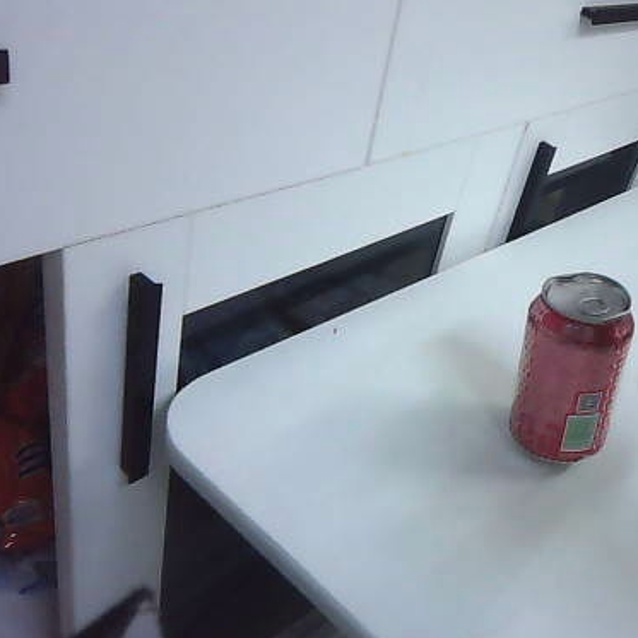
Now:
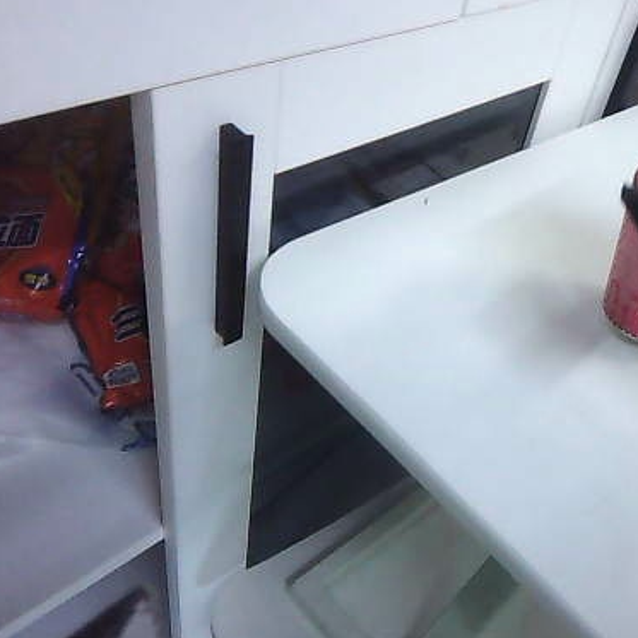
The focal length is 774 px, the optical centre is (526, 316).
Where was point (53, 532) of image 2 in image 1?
out of view
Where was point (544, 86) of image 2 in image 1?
[448, 218]
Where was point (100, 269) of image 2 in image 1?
[3, 405]
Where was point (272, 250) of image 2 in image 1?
[180, 387]
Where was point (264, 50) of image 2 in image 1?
[174, 205]
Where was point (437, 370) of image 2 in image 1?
[344, 499]
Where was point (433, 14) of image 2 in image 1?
[338, 164]
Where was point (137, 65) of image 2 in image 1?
[49, 228]
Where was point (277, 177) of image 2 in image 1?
[187, 317]
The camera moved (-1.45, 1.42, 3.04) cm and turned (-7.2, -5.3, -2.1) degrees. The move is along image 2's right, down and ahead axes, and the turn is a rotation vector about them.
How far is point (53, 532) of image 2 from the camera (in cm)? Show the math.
Match in image 1: out of view, so can't triangulate
Estimated depth ≈ 59.6 cm
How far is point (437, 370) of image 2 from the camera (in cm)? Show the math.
Match in image 1: (344, 499)
Lens distortion: small
With the camera's turn undone = (344, 499) rotated by (7.2, 5.3, 2.1) degrees = (417, 391)
Parallax in y = 391 − 370 = 21 px
Pixels from centre = 391 − 316 = 75 px
Depth = (focal length × move down − pixels from centre × move ahead) ÷ parallax = (774 × 1.42 − 75 × 3.04) ÷ 21 = (1099.08 − 228) ÷ 21 = 871.08 ÷ 21 = 41.5 cm
